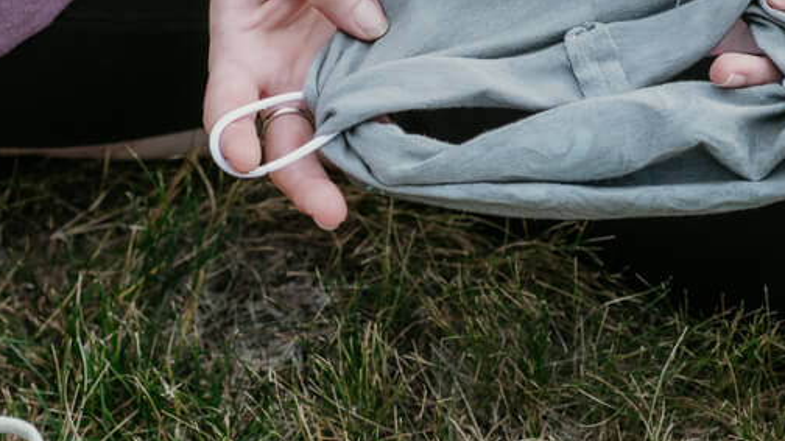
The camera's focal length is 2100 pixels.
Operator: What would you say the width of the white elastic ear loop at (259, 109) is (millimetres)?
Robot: 36 mm
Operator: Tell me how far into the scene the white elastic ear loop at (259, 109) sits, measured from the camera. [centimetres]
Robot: 106.9 cm
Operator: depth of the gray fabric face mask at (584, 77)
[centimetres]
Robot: 107.3 cm
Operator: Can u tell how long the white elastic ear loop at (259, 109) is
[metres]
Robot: 0.064 m
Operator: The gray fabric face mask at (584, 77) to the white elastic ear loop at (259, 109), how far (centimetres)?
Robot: 16.6 cm
